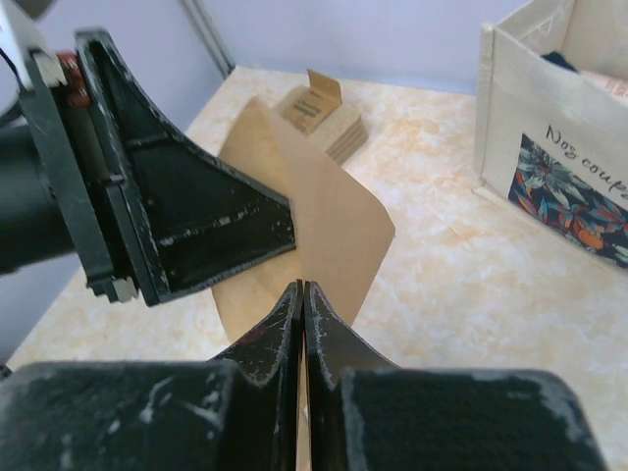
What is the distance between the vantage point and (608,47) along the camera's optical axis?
389mm

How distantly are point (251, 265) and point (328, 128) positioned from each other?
463 millimetres

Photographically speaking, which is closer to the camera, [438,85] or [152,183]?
[152,183]

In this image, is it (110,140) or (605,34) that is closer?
(110,140)

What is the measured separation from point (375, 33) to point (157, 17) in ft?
1.348

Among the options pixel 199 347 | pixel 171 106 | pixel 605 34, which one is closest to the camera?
pixel 605 34

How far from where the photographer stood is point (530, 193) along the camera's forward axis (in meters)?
0.435

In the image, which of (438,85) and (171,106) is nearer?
(438,85)

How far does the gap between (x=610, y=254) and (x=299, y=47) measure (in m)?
0.606

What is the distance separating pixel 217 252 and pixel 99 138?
0.063m

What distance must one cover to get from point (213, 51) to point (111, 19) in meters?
0.221

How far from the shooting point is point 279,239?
7.05 inches

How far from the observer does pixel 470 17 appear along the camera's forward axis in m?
0.524

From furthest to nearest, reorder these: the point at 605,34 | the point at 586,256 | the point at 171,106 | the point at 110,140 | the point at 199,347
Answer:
the point at 171,106 → the point at 199,347 → the point at 586,256 → the point at 605,34 → the point at 110,140

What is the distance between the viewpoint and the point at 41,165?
0.141 meters

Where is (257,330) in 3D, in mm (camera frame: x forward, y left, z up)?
(95, 14, -23)

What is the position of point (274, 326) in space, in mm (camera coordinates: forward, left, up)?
(97, 10, -22)

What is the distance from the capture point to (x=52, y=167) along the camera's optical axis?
0.131 m

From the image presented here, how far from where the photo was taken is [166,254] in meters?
0.155

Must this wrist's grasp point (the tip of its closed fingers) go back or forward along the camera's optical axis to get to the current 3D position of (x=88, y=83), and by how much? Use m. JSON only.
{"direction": "back", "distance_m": 0.019}

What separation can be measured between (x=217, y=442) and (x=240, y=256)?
0.477 ft

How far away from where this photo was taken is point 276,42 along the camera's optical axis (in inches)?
29.41

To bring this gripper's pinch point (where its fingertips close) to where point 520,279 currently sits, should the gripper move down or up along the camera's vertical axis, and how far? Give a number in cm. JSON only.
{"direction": "down", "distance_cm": 2.8}

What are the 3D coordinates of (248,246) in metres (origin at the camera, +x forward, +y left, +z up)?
(0.174, 0.029, -0.004)

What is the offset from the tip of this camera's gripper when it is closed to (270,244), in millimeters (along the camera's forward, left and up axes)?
(29, 16, 17)

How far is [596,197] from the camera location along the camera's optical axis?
1.105 feet

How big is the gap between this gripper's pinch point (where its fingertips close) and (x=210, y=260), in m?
0.046
